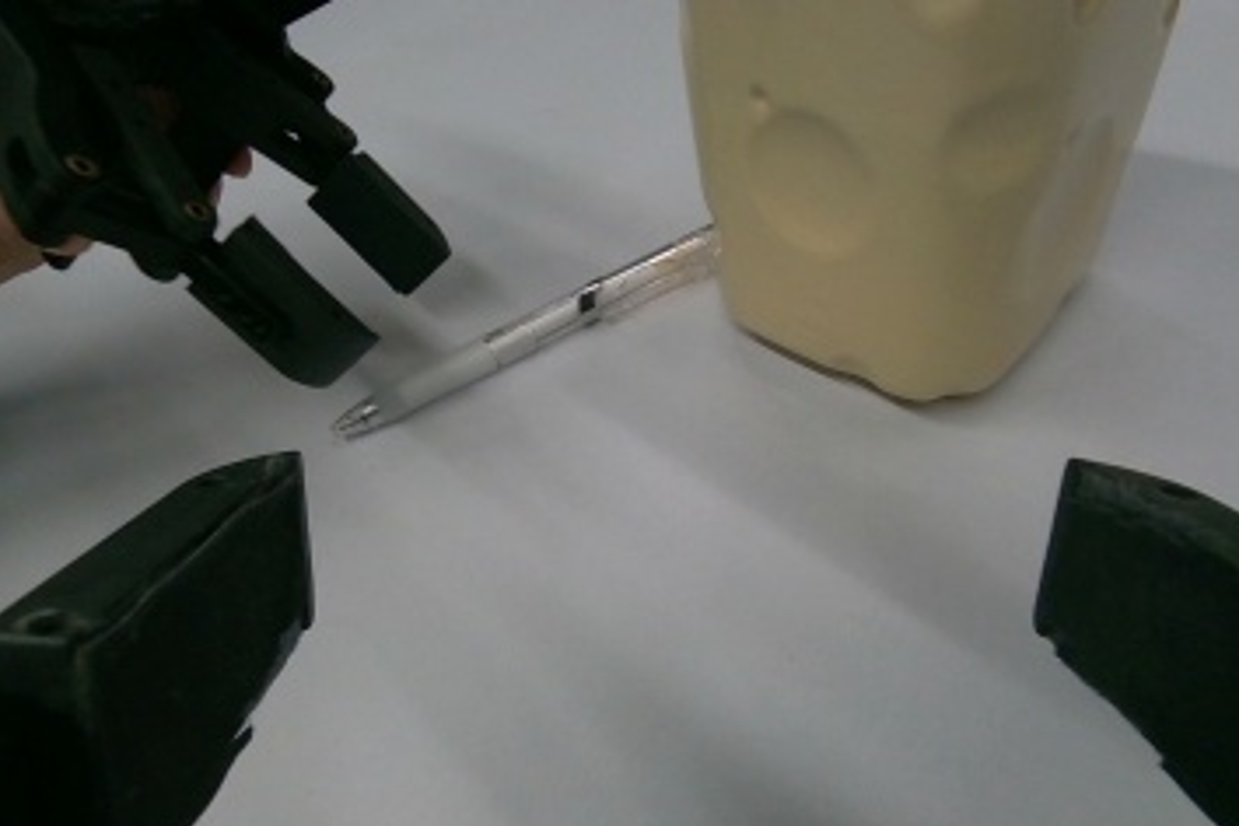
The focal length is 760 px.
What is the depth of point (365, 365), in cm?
25.7
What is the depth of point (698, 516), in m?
0.18
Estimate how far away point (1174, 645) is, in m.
0.07
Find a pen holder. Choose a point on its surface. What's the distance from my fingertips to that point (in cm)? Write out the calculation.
Where the fingertips would meet: pixel (654, 464), depth ≈ 11.2 cm
Pen holder: pixel (918, 173), depth ≈ 14.1 cm
Forward = object depth - fingertip depth = 14.1 - 11.2 = 2.9 cm
Right of the fingertips ≈ 5.1 cm
Down from the fingertips ≈ -5.2 cm
Distance = sqrt(forward^2 + right^2 + down^2) = sqrt(2.9^2 + 5.1^2 + (-5.2)^2) = 7.8 cm
